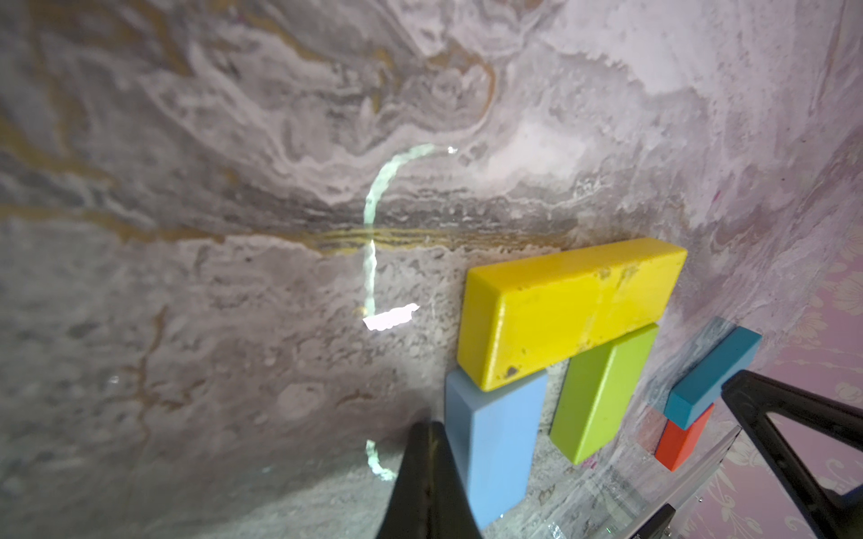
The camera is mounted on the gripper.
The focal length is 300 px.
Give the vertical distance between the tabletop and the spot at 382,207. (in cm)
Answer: around 0.0 cm
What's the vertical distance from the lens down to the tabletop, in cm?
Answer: around 5.9 cm
